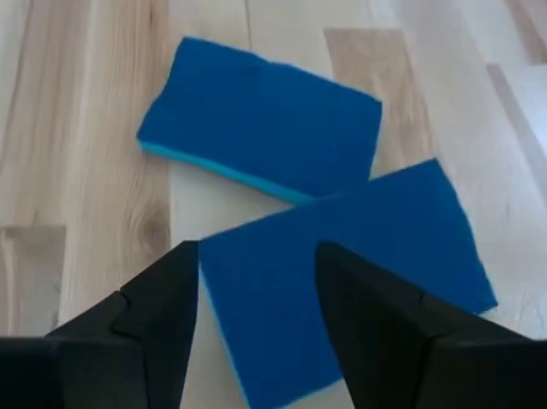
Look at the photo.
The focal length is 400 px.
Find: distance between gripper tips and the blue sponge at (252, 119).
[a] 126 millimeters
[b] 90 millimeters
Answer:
[b] 90 millimeters
